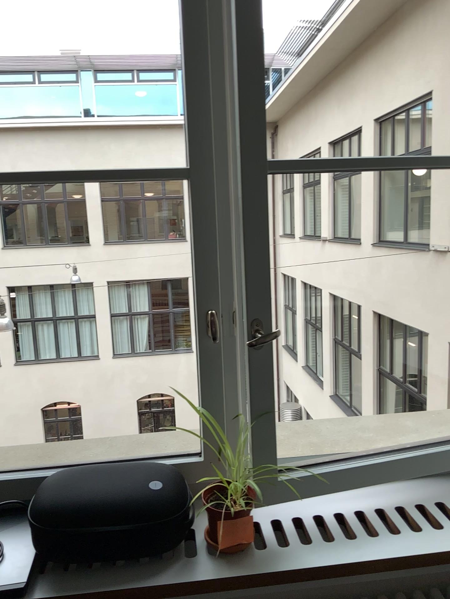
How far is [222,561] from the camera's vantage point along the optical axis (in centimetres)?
102

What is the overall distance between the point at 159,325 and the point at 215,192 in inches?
63.5

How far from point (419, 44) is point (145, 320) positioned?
1.82 metres

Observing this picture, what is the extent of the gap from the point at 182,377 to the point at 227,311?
1.56 m

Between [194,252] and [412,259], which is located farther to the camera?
[412,259]

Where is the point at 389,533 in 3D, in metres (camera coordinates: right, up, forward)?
(0.36, -0.53, 1.09)

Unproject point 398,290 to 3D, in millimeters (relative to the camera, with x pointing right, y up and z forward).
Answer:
(783, 12, 2234)

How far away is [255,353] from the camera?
1073 millimetres

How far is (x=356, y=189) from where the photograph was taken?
3072mm

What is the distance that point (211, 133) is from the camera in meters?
1.13

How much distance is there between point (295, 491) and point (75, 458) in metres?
0.56

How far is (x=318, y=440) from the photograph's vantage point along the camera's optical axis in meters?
1.49

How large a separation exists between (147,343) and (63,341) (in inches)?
49.5

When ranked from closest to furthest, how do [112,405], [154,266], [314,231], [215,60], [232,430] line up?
1. [215,60]
2. [232,430]
3. [154,266]
4. [112,405]
5. [314,231]

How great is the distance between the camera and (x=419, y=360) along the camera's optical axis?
6.95 ft

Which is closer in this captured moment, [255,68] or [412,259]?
[255,68]

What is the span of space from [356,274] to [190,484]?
2.11 metres

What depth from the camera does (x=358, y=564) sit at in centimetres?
102

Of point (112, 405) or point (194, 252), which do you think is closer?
point (194, 252)

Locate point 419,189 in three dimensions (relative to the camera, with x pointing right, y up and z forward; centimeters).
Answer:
(81, 43, 207)

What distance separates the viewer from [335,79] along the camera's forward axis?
10.4ft

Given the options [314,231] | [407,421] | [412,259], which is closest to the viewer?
[407,421]

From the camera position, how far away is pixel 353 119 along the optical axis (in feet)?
9.77
